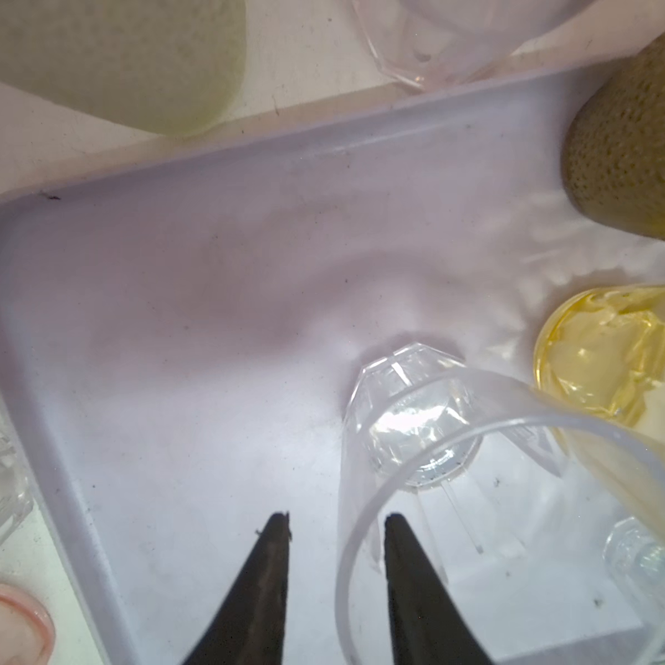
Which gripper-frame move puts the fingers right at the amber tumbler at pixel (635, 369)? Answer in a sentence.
Your fingertips get to the amber tumbler at pixel (635, 369) if you move the hand 9.1 cm right, 2.7 cm up and 3.2 cm forward.
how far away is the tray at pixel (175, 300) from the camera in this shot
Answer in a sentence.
The camera sees the tray at pixel (175, 300) at a depth of 15.4 cm.
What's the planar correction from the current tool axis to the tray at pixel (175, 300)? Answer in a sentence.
To aim the arm at the tray at pixel (175, 300), jog it 6.4 cm left and 2.8 cm up.
